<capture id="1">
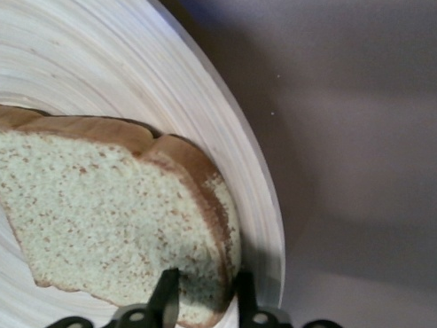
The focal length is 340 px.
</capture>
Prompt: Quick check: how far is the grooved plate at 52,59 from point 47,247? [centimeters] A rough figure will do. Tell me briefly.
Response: Straight line: 10cm.

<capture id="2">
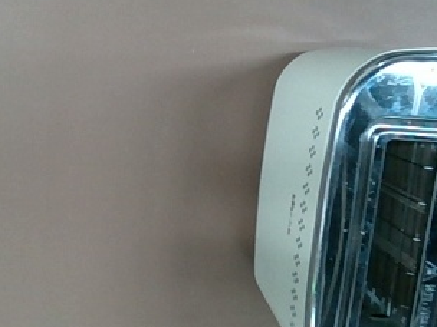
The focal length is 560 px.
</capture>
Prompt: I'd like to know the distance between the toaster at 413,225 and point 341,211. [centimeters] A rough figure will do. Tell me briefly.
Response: 5cm

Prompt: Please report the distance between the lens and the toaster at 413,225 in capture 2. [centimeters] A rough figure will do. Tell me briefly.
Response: About 39cm.

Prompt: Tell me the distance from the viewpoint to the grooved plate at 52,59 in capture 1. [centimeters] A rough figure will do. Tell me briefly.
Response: Somewhere near 15cm.

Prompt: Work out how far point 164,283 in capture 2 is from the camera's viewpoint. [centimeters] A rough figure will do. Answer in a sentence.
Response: It's roughly 55cm from the lens.

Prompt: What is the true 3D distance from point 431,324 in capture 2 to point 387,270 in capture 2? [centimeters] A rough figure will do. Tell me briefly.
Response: About 5cm.

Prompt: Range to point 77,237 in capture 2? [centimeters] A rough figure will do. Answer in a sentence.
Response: The camera is 53cm from point 77,237 in capture 2.

